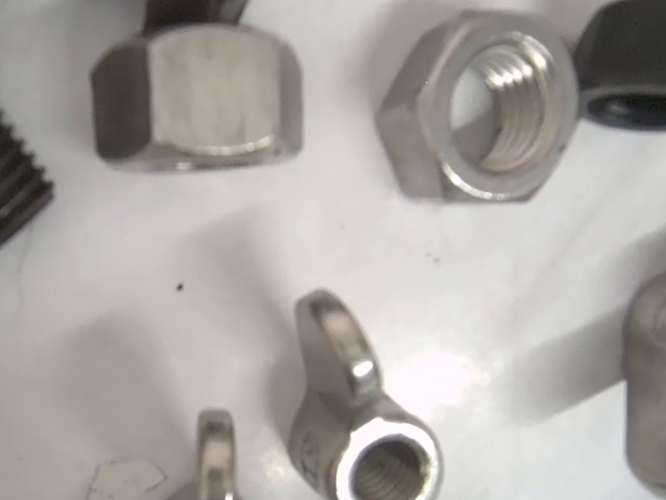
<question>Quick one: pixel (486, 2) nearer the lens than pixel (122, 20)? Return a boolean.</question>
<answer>false</answer>
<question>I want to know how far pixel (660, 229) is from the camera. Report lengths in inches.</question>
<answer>4.6</answer>
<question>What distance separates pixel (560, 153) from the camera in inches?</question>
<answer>3.6</answer>
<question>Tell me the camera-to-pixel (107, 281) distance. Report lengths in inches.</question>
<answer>3.1</answer>
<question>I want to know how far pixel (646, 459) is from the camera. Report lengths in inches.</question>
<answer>3.9</answer>
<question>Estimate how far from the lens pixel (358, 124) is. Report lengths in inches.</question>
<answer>3.7</answer>
